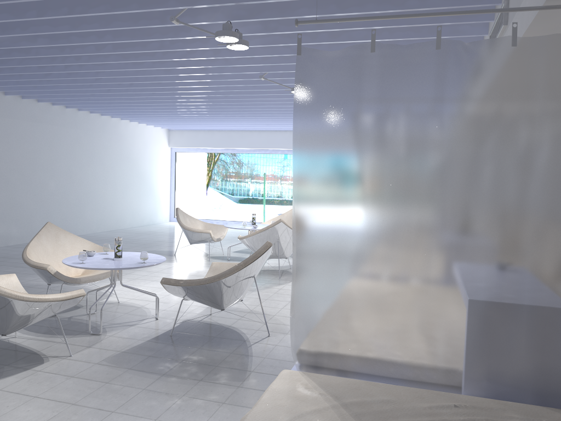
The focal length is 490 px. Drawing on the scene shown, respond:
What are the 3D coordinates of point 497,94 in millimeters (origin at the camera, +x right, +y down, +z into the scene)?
(893, -479, 1998)

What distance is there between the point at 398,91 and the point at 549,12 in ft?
2.35

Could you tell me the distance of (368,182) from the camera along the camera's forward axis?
7.17ft

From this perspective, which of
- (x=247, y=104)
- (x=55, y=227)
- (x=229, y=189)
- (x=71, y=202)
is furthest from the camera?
(x=229, y=189)

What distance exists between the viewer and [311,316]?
2292 millimetres

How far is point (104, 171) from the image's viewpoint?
34.2ft

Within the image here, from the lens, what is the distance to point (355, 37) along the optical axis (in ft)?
13.7

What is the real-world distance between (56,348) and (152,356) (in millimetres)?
712

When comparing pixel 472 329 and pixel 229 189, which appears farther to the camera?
pixel 229 189

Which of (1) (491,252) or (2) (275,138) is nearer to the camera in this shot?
(1) (491,252)

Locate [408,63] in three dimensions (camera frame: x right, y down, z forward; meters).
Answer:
(0.56, -0.64, 2.12)

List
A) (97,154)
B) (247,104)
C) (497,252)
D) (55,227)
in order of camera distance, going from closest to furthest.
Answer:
(497,252)
(55,227)
(247,104)
(97,154)

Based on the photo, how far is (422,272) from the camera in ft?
7.06

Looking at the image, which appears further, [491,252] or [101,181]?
[101,181]

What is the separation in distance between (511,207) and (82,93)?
6.95 metres

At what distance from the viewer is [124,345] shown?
355 cm

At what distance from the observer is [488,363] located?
6.76 feet

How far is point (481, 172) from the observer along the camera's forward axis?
2.03 metres

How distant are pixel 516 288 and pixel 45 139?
28.4ft

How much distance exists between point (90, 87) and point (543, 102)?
253 inches

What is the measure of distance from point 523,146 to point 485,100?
0.25 meters

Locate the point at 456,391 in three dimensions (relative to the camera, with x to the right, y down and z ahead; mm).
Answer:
(755, 774, 2082)

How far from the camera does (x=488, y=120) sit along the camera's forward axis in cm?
201
